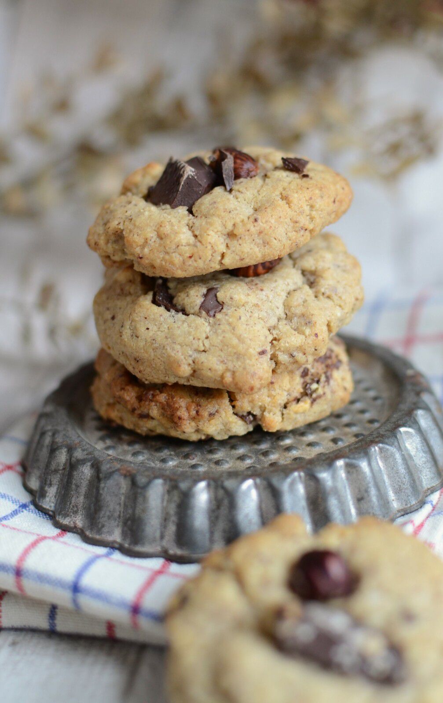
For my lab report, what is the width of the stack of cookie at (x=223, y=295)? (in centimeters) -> 8.2 centimeters.
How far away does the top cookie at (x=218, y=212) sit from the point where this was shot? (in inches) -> 10.9 inches.
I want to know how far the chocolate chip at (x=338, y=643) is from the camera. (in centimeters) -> 21.8 centimeters.
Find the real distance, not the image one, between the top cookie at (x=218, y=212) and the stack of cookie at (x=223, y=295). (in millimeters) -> 23 millimeters.
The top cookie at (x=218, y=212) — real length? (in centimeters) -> 7.1 centimeters.
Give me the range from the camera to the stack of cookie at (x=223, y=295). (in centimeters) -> 28.4 centimeters.
